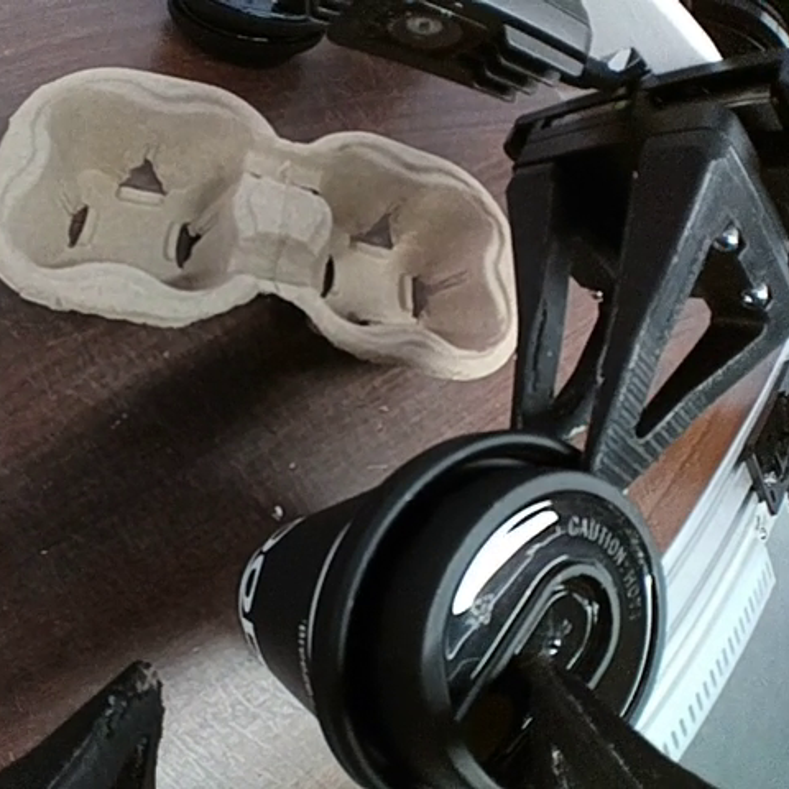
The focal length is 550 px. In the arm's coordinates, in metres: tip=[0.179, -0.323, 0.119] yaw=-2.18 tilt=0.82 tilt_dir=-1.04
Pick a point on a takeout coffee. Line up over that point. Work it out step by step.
Takeout coffee: at (344, 610)
Going straight down, the gripper lands at: (347, 697)
Error right in the image ≈ -0.003 m
Error up in the image ≈ 0.017 m
Image right, in the arm's axes = (cos(yaw), sin(yaw)) = (cos(-2.18), sin(-2.18)) = (-0.572, -0.820)
Image up, in the arm's axes = (-sin(yaw), cos(yaw)) = (0.820, -0.572)
Move = error right × image right + error up × image up = -0.003 × (-0.572, -0.820) + 0.017 × (0.820, -0.572) = (0.016, -0.007) m
New position = tip + move = (0.179, -0.323) + (0.016, -0.007) = (0.195, -0.330) m
Distance to move = √(0.016² + (-0.007)²) = 0.017 m
Lined up before the move (within 0.02 m)? 0.017 < 0.02, so yes
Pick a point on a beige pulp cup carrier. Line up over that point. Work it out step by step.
Beige pulp cup carrier: at (247, 216)
Going straight down, the gripper lands at: (347, 697)
Error right in the image ≈ -0.012 m
Error up in the image ≈ 0.144 m
Image right, in the arm's axes = (cos(yaw), sin(yaw)) = (cos(-2.18), sin(-2.18)) = (-0.572, -0.820)
Image up, in the arm's axes = (-sin(yaw), cos(yaw)) = (0.820, -0.572)
Move = error right × image right + error up × image up = -0.012 × (-0.572, -0.820) + 0.144 × (0.820, -0.572) = (0.125, -0.073) m
New position = tip + move = (0.179, -0.323) + (0.125, -0.073) = (0.304, -0.396) m
Distance to move = √(0.125² + (-0.073)²) = 0.145 m
Lined up before the move (within 0.02 m)? 0.145 ≥ 0.02, so no
